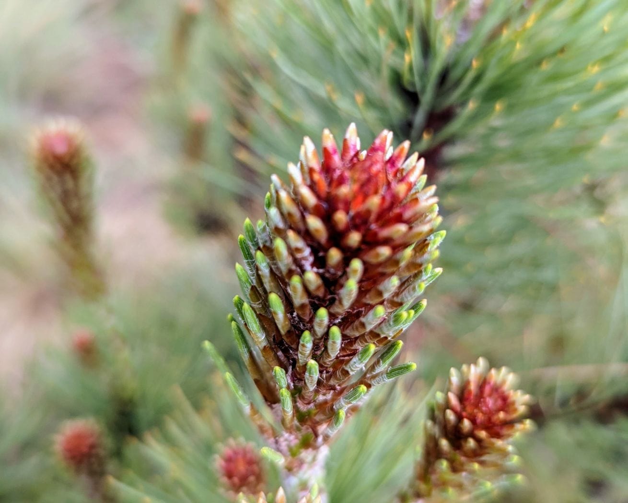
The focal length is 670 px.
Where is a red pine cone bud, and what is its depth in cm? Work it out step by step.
Pixel: (334, 277)
Edges: (292, 428), (382, 131)
Size in the image = √((382 − 292)² + (428 − 131)²) = 310 px
Real size ≈ 6.5 cm
Distance = focal length × real size ÷ size in the image = 670 × 6.5 ÷ 310 = 14.0 cm
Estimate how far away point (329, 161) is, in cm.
14.0
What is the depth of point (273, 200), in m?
0.14
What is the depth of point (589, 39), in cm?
19.8
